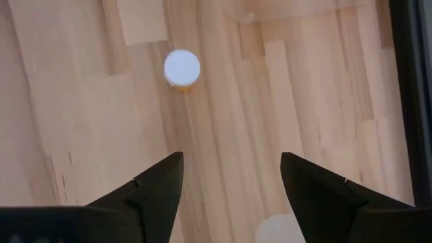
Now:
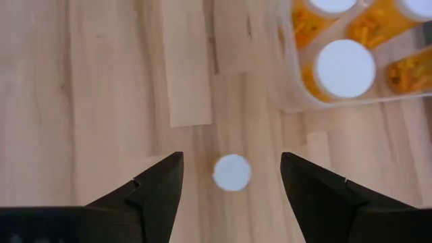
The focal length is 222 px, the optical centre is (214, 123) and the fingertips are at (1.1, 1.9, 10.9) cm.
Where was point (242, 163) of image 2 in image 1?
[192, 57]
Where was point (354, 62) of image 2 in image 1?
out of view
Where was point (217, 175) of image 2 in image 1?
[167, 71]
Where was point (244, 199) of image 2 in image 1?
[205, 100]
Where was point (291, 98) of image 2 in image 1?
[248, 8]
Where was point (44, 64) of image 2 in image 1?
out of view
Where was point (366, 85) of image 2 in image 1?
out of view
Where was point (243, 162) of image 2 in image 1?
[192, 57]
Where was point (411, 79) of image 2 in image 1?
out of view
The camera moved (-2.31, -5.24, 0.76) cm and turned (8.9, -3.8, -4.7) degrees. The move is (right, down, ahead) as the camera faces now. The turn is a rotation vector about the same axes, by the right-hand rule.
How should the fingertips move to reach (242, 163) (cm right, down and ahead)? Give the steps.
Same point in image 1: (192, 57)
Lens distortion: small
Without the rotation = (192, 57) rotated by (-8.9, 3.8, 4.7) degrees = (211, 92)
Disparity in y = 92 - 163 = -71 px
Pixels from centre = 92 - 123 = -31 px
Depth = (focal length · move down - pixels from centre · move ahead) / disparity = (222 · (-5.24) - (-31) · 0.76) / (-71) = (-1163.28 - (-23.56)) / (-71) = -1139.72 / (-71) = 16.1 cm
Right of the camera = (x - centre x) · depth / focal length = (242 - 214) · 16.1 / 222 = 2.0 cm
Down from the camera = (y - centre y) · depth / focal length = (163 - 123) · 16.1 / 222 = 2.9 cm
From the fingertips = (right, down, depth) - fingertips = (2.0, 2.9, 16.1) - (1.1, 1.9, 10.9) = (0.9, 1.0, 5.2) cm
Between the fingers? no
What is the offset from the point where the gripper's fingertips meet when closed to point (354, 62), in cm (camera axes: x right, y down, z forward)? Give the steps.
Same point in image 1: out of view, so can't triangulate
Depth by eye ≈ 16.5 cm
Right of the camera = (x - centre x) · depth / focal length = (354 - 214) · 16.5 / 222 = 10.4 cm
Down from the camera = (y - centre y) · depth / focal length = (62 - 123) · 16.5 / 222 = -4.5 cm
From the fingertips = (right, down, depth) - fingertips = (10.4, -4.5, 16.5) - (1.1, 1.9, 10.9) = (9.3, -6.4, 5.6) cm
Between the fingers? no
